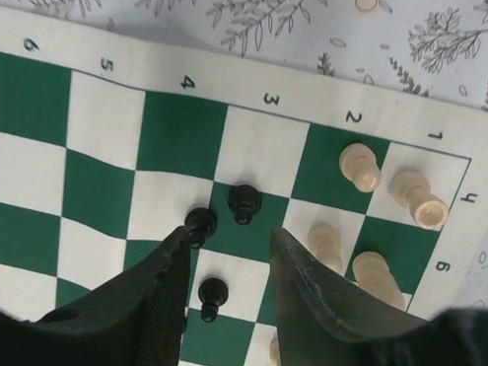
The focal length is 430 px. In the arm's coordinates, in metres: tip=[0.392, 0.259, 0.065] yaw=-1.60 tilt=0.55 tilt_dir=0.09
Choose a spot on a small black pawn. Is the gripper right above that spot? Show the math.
Small black pawn: at (212, 293)
Going straight down, the gripper lands at: (240, 184)
Offset right in the image ≈ -0.014 m
Offset up in the image ≈ -0.056 m
Image right, in the arm's axes = (cos(yaw), sin(yaw)) = (cos(-1.60), sin(-1.60)) = (-0.029, -1.000)
Image up, in the arm's axes = (-sin(yaw), cos(yaw)) = (1.000, -0.029)
Move = offset right × image right + offset up × image up = -0.014 × (-0.029, -1.000) + (-0.056) × (1.000, -0.029) = (-0.056, 0.016) m
Goal = tip + move = (0.392, 0.259) + (-0.056, 0.016) = (0.336, 0.275) m
Distance to move = √((-0.056)² + 0.016²) = 0.058 m
Lined up (within 0.02 m)? 0.058 ≥ 0.02, so no
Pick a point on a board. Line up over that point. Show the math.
Board: at (27, 137)
Going straight down, the gripper lands at: (240, 184)
Offset right in the image ≈ -0.102 m
Offset up in the image ≈ 0.022 m
Image right, in the arm's axes = (cos(yaw), sin(yaw)) = (cos(-1.60), sin(-1.60)) = (-0.029, -1.000)
Image up, in the arm's axes = (-sin(yaw), cos(yaw)) = (1.000, -0.029)
Move = offset right × image right + offset up × image up = -0.102 × (-0.029, -1.000) + 0.022 × (1.000, -0.029) = (0.025, 0.101) m
Goal = tip + move = (0.392, 0.259) + (0.025, 0.101) = (0.417, 0.360) m
Distance to move = √(0.025² + 0.101²) = 0.104 m
Lined up already (within 0.02 m)? 0.104 ≥ 0.02, so no
